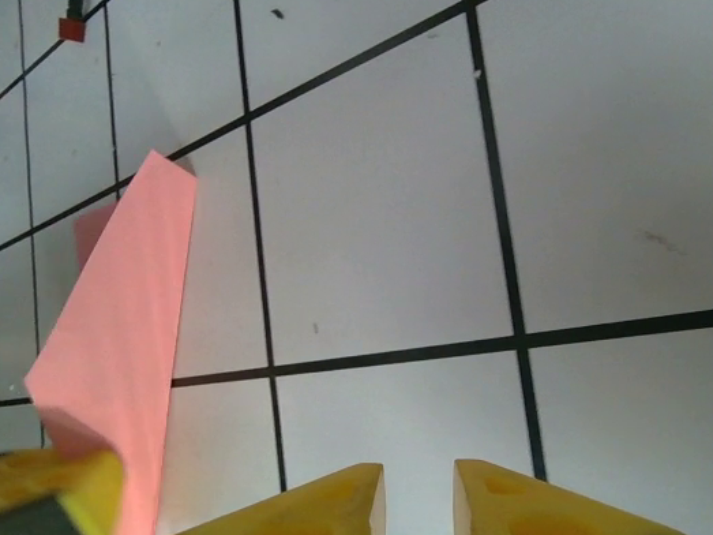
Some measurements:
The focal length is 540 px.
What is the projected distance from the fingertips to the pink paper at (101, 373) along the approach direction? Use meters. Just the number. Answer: 0.12
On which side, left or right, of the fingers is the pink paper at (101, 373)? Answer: left
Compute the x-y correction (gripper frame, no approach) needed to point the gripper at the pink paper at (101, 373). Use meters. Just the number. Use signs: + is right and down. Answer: [-0.13, 0.06]
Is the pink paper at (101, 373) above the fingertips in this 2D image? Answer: yes
